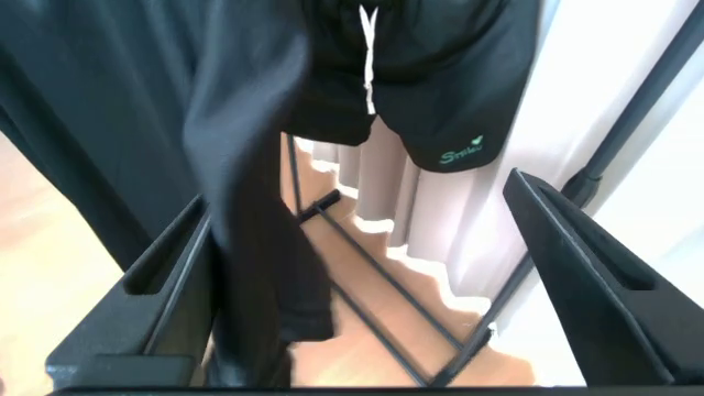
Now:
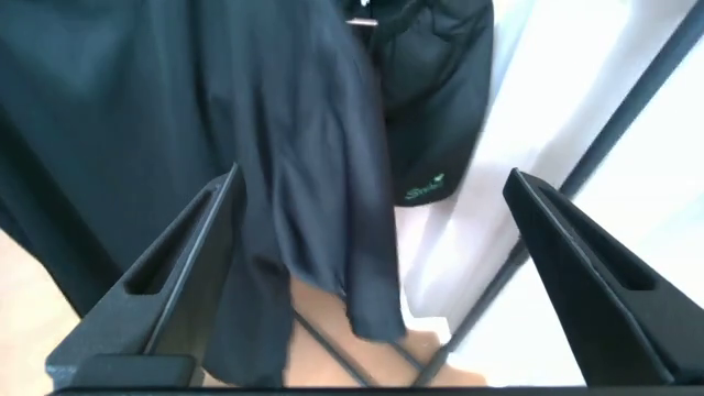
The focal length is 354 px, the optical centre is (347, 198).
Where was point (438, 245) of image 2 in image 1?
[479, 218]
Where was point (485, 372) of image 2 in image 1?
[529, 358]
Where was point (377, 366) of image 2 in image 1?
[415, 342]
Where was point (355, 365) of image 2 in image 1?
[392, 339]
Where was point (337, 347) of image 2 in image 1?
[373, 319]
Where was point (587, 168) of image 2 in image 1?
[637, 107]
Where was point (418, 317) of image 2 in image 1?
[459, 296]
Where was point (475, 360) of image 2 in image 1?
[518, 344]
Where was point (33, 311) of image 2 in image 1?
[104, 265]
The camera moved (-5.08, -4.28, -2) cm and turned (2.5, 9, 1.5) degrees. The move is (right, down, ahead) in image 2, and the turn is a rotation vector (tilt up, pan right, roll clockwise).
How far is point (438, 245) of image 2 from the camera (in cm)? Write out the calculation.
Same point in image 1: (479, 218)
Lens distortion: small
Corrected for the turn = (479, 218) rotated by (-2.5, -9, -1.5) degrees = (420, 230)
Disparity in x = 420 - 438 = -18 px
Pixels from centre = 420 - 347 = 73 px
Depth = (focal length * move right - pixels from centre * move ahead) / disparity = (354 * (-5.08) - 73 * (-2)) / (-18) = (-1798.32 - (-146)) / (-18) = -1652.32 / (-18) = 91.8 cm
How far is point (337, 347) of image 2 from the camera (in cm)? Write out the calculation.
Same point in image 1: (373, 319)
Lens distortion: small
Corrected for the turn = (373, 319) rotated by (-2.5, -9, -1.5) degrees = (321, 337)
Disparity in x = 321 - 337 = -16 px
Pixels from centre = 321 - 347 = -26 px
Depth = (focal length * move right - pixels from centre * move ahead) / disparity = (354 * (-5.08) - (-26) * (-2)) / (-16) = (-1798.32 - 52) / (-16) = -1850.32 / (-16) = 115.6 cm
